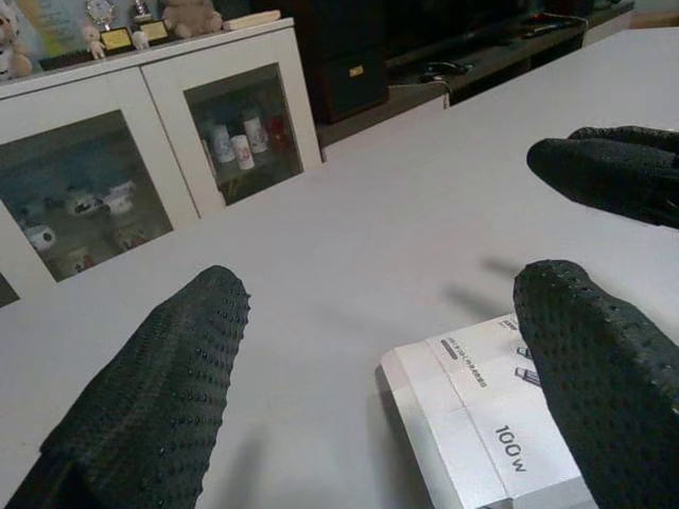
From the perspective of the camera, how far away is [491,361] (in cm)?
22.9

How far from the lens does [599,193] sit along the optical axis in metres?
0.19

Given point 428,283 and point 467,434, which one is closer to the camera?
point 467,434

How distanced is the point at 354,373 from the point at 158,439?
20.7 centimetres

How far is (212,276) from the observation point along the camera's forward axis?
93mm

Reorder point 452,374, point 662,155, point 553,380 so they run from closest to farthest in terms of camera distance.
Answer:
point 553,380 → point 662,155 → point 452,374

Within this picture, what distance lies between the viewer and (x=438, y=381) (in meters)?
0.23

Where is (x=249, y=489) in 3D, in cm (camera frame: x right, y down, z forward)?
(-4.5, 11.7, 21.1)

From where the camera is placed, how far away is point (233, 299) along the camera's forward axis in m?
0.10

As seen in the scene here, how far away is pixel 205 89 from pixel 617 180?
2.919 ft

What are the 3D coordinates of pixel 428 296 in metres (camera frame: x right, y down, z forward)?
(0.063, 0.032, 0.314)

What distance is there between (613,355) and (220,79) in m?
0.97

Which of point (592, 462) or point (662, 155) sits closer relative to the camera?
point (592, 462)

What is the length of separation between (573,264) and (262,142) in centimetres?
104.9

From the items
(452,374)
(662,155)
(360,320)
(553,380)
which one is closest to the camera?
(553,380)

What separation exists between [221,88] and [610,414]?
3.261 ft

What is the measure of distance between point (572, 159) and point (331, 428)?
17.9cm

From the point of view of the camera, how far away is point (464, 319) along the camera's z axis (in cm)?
28.4

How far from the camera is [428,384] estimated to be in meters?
0.23

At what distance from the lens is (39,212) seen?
828 mm

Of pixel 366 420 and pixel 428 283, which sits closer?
pixel 366 420

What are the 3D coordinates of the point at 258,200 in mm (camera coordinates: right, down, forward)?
(-107, -66, 553)

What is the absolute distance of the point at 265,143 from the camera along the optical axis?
1078 mm
